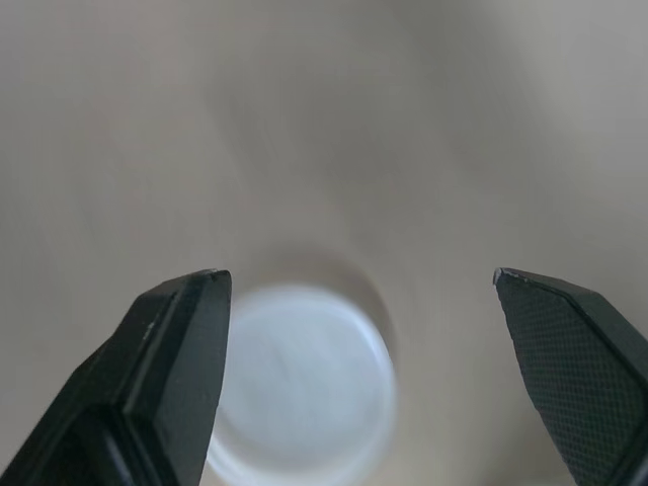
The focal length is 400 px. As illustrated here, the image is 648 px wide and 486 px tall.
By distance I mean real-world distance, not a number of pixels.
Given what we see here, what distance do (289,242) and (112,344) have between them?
0.084 meters

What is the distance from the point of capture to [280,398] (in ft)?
0.426

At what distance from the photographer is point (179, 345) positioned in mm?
64

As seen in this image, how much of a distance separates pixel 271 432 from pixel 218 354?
5.7cm

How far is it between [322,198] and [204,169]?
4.4cm

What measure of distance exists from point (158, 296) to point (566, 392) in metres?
0.077

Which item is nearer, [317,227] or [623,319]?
[623,319]

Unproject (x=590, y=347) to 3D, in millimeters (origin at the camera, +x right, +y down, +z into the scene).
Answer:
(45, 17, 66)

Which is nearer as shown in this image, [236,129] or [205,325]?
[205,325]

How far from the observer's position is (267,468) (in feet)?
0.418

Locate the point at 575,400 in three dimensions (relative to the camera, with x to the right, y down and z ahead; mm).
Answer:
(44, 28, 70)

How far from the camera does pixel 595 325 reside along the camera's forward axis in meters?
0.067

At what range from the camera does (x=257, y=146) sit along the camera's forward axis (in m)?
0.144

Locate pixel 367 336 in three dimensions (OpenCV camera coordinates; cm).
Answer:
(1.4, 3.1, 13.4)

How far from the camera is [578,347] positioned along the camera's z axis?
0.069 metres

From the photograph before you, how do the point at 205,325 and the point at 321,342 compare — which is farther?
the point at 321,342

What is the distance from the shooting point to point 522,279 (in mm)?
87

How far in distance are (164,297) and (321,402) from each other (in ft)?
0.254

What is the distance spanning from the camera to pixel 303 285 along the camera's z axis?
0.452 feet

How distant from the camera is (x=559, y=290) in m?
0.076

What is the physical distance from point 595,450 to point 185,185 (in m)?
0.133
